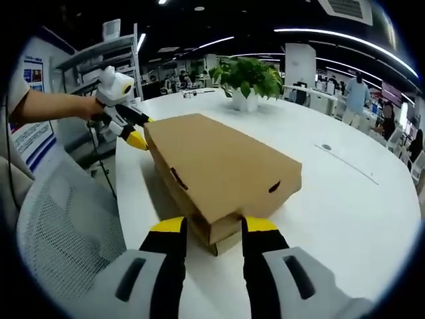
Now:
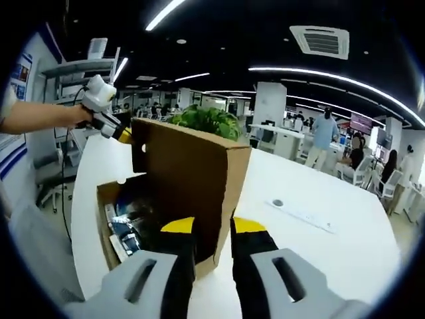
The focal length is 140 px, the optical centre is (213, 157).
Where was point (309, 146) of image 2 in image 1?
[342, 109]
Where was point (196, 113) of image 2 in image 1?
[238, 63]
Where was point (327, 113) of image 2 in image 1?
[358, 77]
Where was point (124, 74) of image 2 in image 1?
[144, 50]
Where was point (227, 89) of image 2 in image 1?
[254, 52]
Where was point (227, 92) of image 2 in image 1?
[254, 54]
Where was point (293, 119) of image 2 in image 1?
[325, 82]
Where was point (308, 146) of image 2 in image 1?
[342, 109]
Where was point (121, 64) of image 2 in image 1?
[140, 39]
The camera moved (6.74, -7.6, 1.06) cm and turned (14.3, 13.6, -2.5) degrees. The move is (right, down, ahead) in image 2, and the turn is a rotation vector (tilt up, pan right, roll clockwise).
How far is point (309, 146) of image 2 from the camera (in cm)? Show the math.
Match in image 1: (342, 109)
Lens distortion: too large to triangulate
Depth ≈ 238.4 cm
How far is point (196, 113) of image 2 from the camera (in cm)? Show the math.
Match in image 1: (238, 63)
Lens distortion: too large to triangulate
Depth ≈ 60.1 cm
